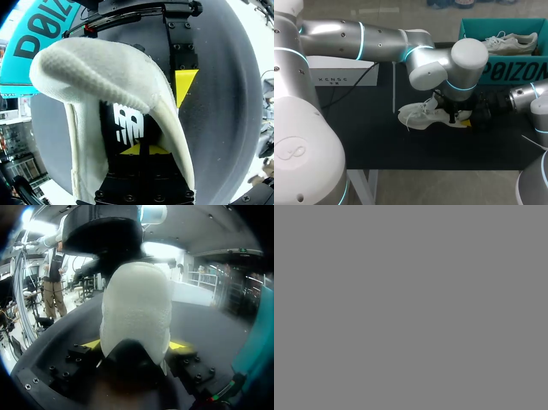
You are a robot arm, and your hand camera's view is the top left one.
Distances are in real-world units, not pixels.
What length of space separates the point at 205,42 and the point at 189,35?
0.071m

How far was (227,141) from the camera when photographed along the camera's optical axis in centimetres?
9.8

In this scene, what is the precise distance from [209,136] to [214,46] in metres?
0.124

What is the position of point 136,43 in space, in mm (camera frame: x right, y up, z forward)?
(-2, 85, 132)

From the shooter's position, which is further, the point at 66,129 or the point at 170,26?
the point at 66,129

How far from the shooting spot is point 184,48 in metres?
0.069

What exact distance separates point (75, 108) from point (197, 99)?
0.409ft

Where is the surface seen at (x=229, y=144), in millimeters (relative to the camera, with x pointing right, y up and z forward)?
(131, -60, 97)

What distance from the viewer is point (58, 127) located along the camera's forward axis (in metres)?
0.191

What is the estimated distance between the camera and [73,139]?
0.063 m

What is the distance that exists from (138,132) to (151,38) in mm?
124

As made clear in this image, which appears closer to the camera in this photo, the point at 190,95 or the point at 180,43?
the point at 180,43

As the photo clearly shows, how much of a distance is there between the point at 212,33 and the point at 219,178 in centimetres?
23.7

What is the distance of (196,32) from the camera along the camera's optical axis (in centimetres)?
10.7

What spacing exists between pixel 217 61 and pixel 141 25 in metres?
0.122

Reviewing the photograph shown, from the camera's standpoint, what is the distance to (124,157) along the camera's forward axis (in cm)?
8.3

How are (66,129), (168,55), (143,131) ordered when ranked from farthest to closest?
(66,129) → (168,55) → (143,131)

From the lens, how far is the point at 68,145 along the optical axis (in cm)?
18.4

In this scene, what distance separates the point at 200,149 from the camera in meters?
0.111

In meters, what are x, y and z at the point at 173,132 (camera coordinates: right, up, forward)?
(0.022, -0.018, 0.059)

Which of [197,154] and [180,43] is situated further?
[197,154]

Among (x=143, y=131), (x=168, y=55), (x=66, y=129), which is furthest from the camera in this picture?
(x=66, y=129)

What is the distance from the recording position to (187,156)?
6.4 cm
